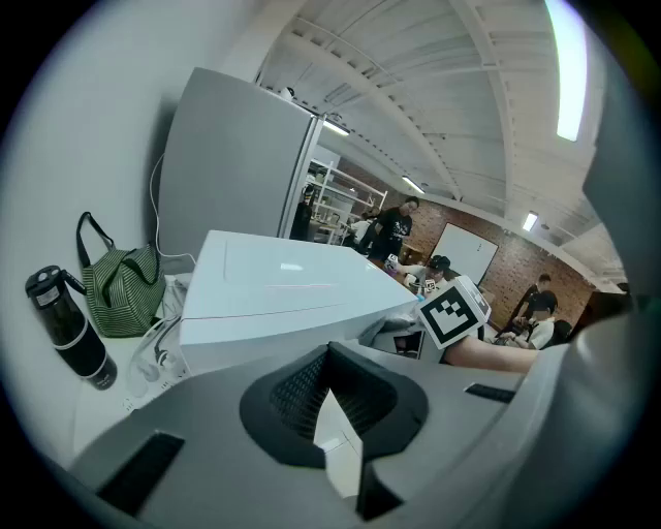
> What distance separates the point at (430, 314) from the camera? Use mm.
Around 173mm.
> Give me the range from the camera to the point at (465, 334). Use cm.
Around 14.4cm.
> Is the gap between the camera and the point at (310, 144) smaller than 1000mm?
Yes.
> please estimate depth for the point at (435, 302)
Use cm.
Around 17.3cm.
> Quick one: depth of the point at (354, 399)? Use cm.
Around 7.0cm.
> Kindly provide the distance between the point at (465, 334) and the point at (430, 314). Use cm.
Around 5.1cm.
